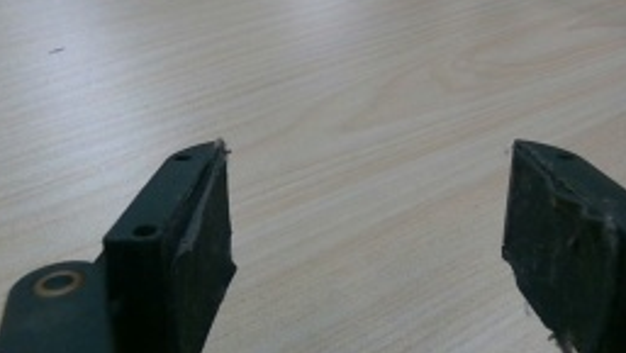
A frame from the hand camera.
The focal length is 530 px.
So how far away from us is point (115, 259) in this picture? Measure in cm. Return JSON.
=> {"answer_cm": 7.1}
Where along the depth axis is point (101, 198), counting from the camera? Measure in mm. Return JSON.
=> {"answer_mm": 192}
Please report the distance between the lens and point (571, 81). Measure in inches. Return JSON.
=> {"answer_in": 9.4}
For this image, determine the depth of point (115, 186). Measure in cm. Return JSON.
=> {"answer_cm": 19.7}
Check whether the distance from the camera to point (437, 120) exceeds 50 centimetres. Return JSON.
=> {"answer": false}
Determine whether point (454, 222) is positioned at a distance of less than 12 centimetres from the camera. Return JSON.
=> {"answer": false}
